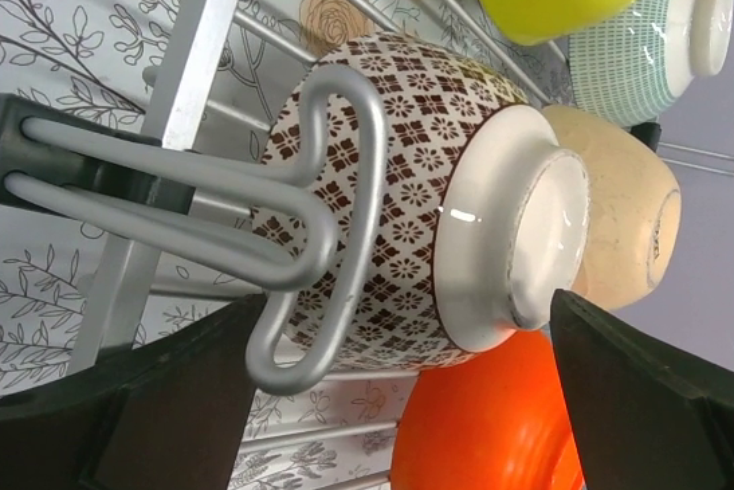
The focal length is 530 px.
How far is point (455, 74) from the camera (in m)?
0.123
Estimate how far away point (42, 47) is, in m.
0.135
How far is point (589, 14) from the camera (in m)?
0.184
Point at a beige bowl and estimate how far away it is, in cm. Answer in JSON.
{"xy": [635, 208], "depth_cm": 22.8}
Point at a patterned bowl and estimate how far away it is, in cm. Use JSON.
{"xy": [478, 249], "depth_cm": 11.9}
